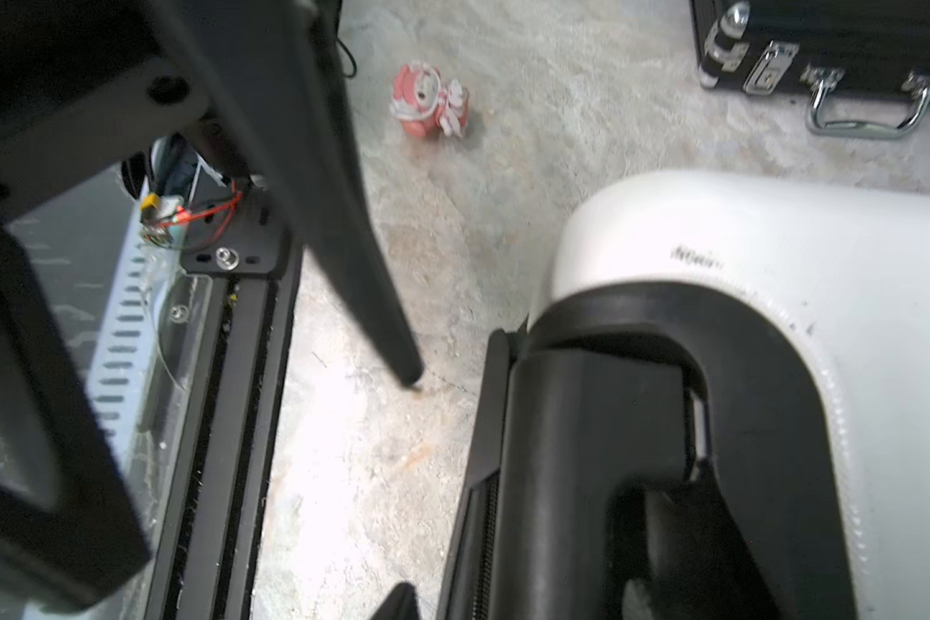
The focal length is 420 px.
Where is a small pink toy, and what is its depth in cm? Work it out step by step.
Pixel: (428, 104)
Opposite edges: (393, 95), (467, 107)
Apparent span = √((467 − 393)² + (107 − 95)²) = 75 px
Physical span ≈ 5.9 cm
Distance from the camera = focal length × physical span ÷ apparent span = 420 × 5.9 ÷ 75 = 33.0 cm
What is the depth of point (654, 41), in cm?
39.9
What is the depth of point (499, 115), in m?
0.366
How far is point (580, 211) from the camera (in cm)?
13.1
